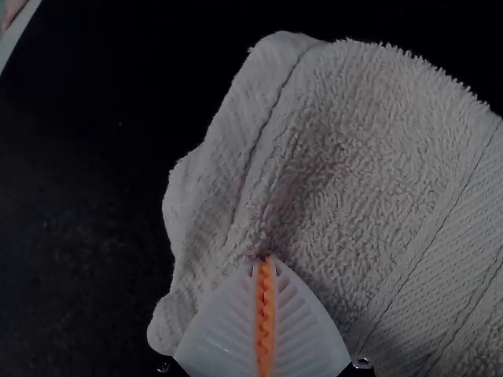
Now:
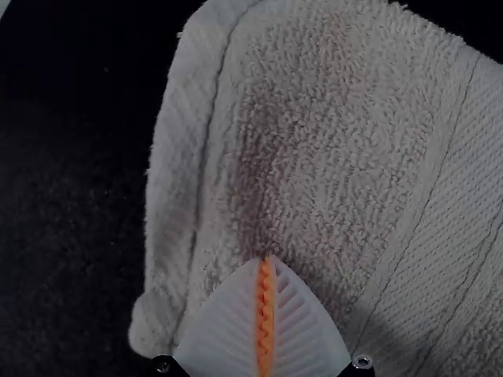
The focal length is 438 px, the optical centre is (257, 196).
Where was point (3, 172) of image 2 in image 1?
[16, 212]
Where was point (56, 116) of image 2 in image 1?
[68, 163]
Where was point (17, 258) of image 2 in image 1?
[32, 298]
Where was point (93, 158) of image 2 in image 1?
[106, 210]
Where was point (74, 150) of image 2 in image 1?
[87, 200]
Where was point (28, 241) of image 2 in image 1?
[43, 283]
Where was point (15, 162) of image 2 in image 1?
[28, 204]
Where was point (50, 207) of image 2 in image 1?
[65, 253]
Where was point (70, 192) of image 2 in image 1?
[84, 241]
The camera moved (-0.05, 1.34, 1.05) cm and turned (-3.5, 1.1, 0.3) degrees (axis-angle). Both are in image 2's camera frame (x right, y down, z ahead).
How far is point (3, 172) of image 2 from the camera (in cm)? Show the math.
In image 1: (16, 212)
Lens distortion: too large to triangulate
Depth by eye ≈ 26.1 cm
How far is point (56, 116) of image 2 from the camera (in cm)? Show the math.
In image 1: (68, 163)
Lens distortion: too large to triangulate
Depth by eye ≈ 23.3 cm
